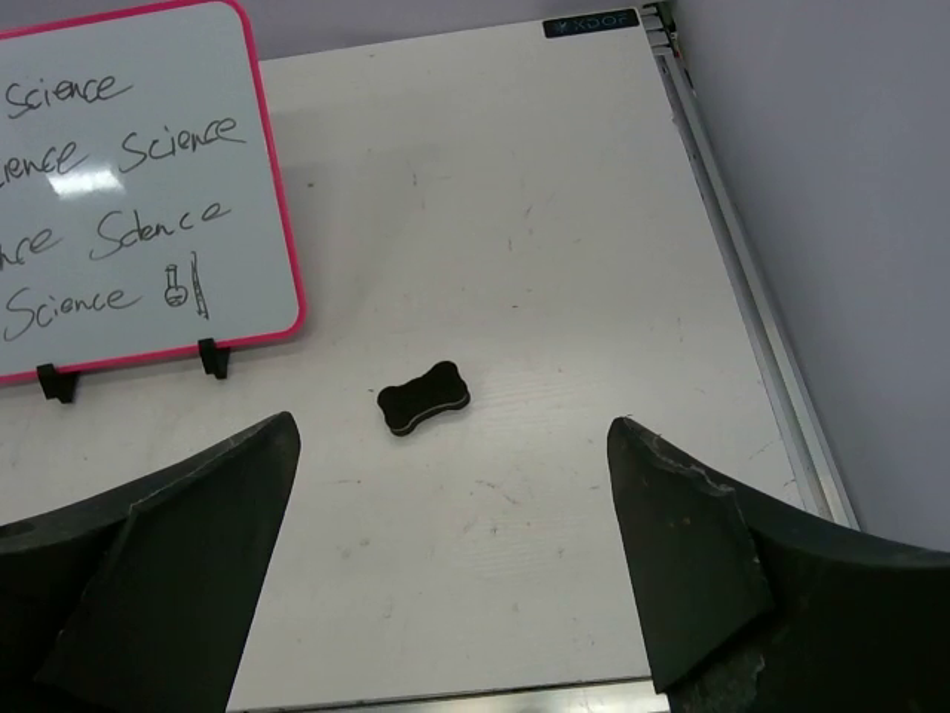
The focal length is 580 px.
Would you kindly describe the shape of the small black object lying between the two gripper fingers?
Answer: Like a dog bone
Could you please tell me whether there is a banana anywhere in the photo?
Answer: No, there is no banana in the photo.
Is the eraser at (423, 401) on the left or right of the gripper as seen in the photo? Tell me briefly.
Answer: Left, judging by the image.
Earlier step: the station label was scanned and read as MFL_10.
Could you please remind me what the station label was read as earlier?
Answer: The station label was read as MFL_10.
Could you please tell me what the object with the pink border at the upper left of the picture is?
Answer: It is a whiteboard with handwriting on it.
